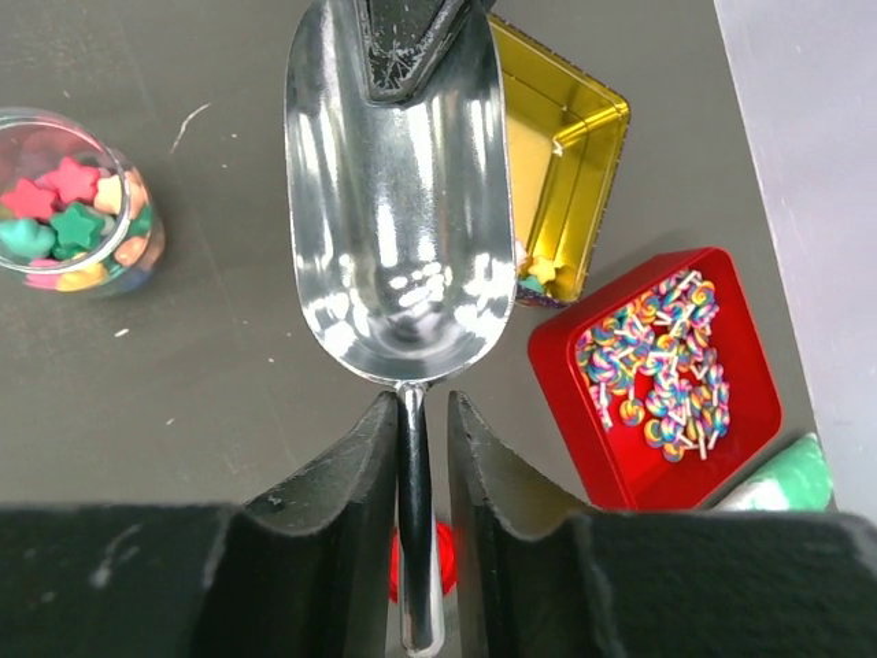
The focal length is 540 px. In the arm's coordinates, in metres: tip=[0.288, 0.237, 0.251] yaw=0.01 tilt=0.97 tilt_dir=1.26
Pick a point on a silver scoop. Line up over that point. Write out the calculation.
Silver scoop: at (400, 204)
Going straight down, the gripper lands at: (282, 371)
Error right in the picture: about -0.011 m, ignoring height (the point only appears right of the landing spot because of the viewpoint)
Error up in the picture: about 0.051 m
Picture right, in the arm's axes = (cos(yaw), sin(yaw)) = (cos(0.01), sin(0.01)) = (1.000, 0.010)
Picture up, in the arm's axes = (-sin(yaw), cos(yaw)) = (-0.010, 1.000)
Move = error right * picture right + error up * picture up = -0.011 * (1.000, 0.010) + 0.051 * (-0.010, 1.000) = (-0.012, 0.051) m
Goal = tip + move = (0.288, 0.237) + (-0.012, 0.051) = (0.276, 0.288) m
Length of the move = sqrt((-0.012)^2 + 0.051^2) = 0.052 m
Lined up before the move (within 0.02 m)? 0.052 >= 0.02, so no
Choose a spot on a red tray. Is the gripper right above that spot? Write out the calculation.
Red tray: at (672, 487)
Going straight down, the gripper lands at: (282, 371)
Error right in the picture: about 0.330 m
Error up in the picture: about -0.106 m
Picture right, in the arm's axes = (cos(yaw), sin(yaw)) = (cos(0.01), sin(0.01)) = (1.000, 0.010)
Picture up, in the arm's axes = (-sin(yaw), cos(yaw)) = (-0.010, 1.000)
Move = error right * picture right + error up * picture up = 0.330 * (1.000, 0.010) + (-0.106) * (-0.010, 1.000) = (0.331, -0.103) m
Goal = tip + move = (0.288, 0.237) + (0.331, -0.103) = (0.619, 0.134) m
Length of the move = sqrt(0.331^2 + (-0.103)^2) = 0.347 m
Lined up (within 0.02 m)? 0.347 >= 0.02, so no
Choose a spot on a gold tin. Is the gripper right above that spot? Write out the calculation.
Gold tin: at (567, 122)
Going straight down, the gripper lands at: (282, 371)
Error right in the picture: about 0.226 m
Error up in the picture: about 0.204 m
Picture right, in the arm's axes = (cos(yaw), sin(yaw)) = (cos(0.01), sin(0.01)) = (1.000, 0.010)
Picture up, in the arm's axes = (-sin(yaw), cos(yaw)) = (-0.010, 1.000)
Move = error right * picture right + error up * picture up = 0.226 * (1.000, 0.010) + 0.204 * (-0.010, 1.000) = (0.224, 0.206) m
Goal = tip + move = (0.288, 0.237) + (0.224, 0.206) = (0.512, 0.443) m
Length of the move = sqrt(0.224^2 + 0.206^2) = 0.304 m
Lined up (within 0.02 m)? 0.304 >= 0.02, so no
